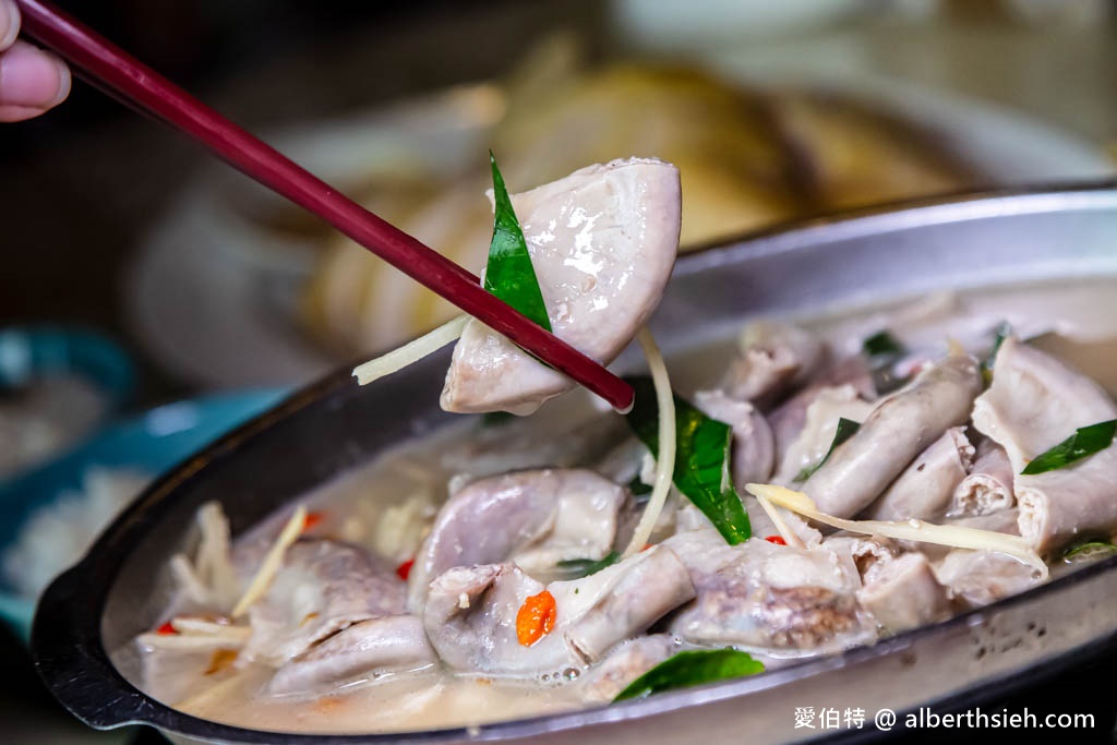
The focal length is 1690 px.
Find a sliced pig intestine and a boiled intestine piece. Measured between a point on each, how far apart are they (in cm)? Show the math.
Sliced pig intestine: at (895, 436), depth ≈ 33.1 cm
Boiled intestine piece: at (577, 613), depth ≈ 31.9 cm
Gap across the image ≈ 7.0 cm
Depth gap = 33.1 − 31.9 = 1.2 cm
Total distance = √(gap across the image² + depth gap²) = √(7.0² + 1.2²) = 7.1 cm
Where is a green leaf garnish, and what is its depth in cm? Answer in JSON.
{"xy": [512, 259], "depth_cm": 31.6}
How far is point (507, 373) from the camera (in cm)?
31.5
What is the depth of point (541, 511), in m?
0.354
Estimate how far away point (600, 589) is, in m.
0.318
